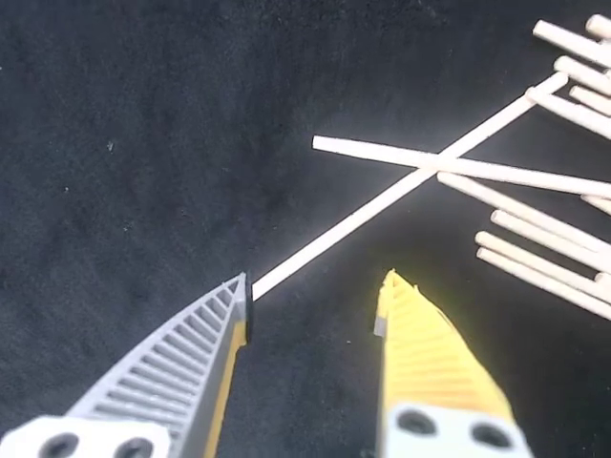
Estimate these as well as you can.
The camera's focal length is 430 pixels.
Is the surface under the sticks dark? Yes, the surface under the sticks is dark.
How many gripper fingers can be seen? Two fingers
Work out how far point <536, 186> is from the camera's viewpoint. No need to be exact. Maybe 18 cm.
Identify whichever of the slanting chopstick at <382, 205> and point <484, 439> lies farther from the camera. Looks like the slanting chopstick at <382, 205>.
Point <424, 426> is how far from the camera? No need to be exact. It's roughly 8 cm from the lens.
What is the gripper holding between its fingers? The gripper isn't holding anything between its fingers.
